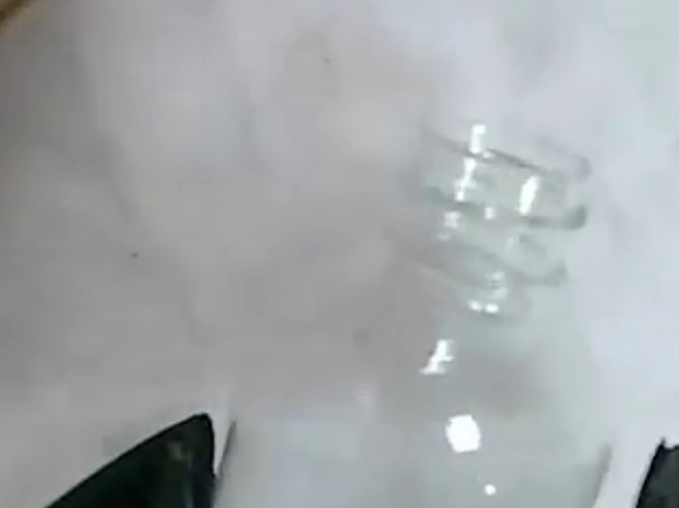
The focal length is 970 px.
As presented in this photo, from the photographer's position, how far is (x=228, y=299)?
0.437 feet

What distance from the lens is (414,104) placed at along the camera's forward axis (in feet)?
0.412

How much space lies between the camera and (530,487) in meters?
0.143

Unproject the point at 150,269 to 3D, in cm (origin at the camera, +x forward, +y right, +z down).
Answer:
(13.2, -2.6, 0.2)

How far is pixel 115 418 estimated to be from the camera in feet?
0.454

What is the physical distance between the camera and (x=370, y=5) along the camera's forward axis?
122 mm

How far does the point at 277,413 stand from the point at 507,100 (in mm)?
52

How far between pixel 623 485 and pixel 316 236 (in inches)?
2.31

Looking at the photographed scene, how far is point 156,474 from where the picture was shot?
0.121 metres

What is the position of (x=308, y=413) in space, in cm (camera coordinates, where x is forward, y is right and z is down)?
(13.7, -0.4, 2.3)

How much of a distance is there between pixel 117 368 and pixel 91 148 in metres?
0.031

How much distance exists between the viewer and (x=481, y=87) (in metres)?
0.125

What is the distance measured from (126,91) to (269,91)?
1.8 cm

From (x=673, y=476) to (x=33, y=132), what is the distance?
9.1cm

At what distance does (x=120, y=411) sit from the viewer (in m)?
0.138

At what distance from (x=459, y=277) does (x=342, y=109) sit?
0.091 feet

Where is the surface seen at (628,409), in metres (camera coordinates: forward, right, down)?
(0.139, 0.041, 0.022)

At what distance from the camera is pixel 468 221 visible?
130 mm
